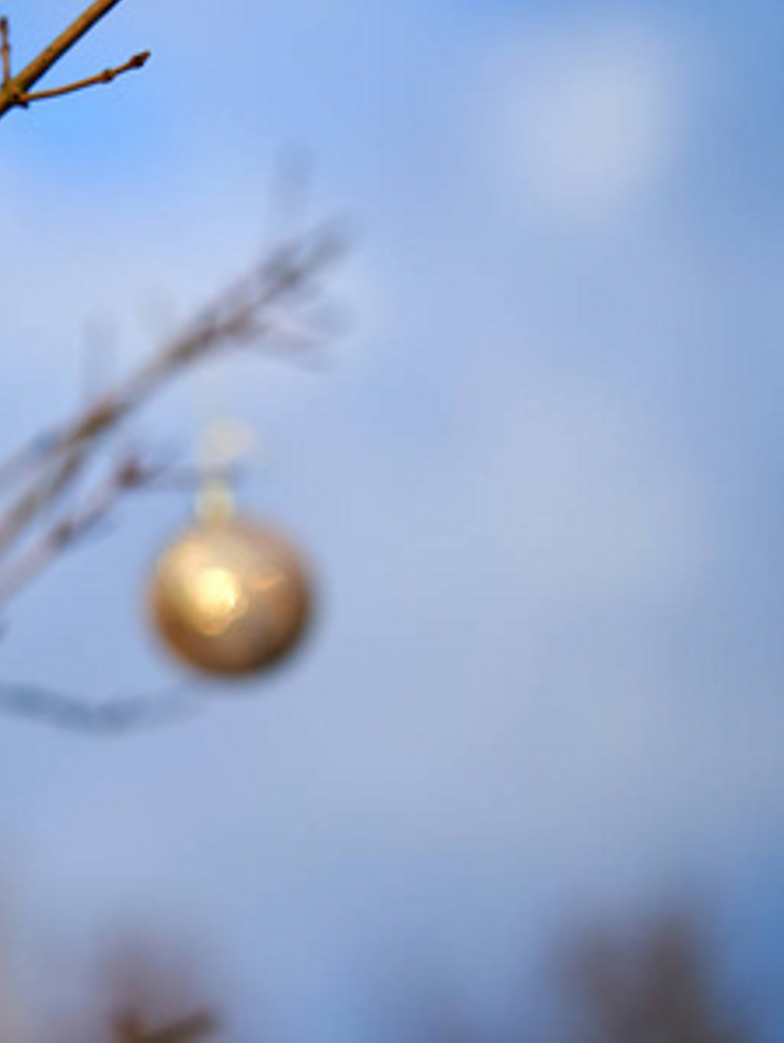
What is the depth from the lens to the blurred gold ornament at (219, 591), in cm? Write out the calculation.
Edges: (277, 529), (189, 668)
True size across the line of sight ≈ 5.9 cm
Apparent size = √((277 − 189)² + (668 − 529)²) = 165 px
Focal length ≈ 3720 px
Depth = focal length × true size ÷ apparent size = 3720 × 5.9 ÷ 165 = 133.0 cm
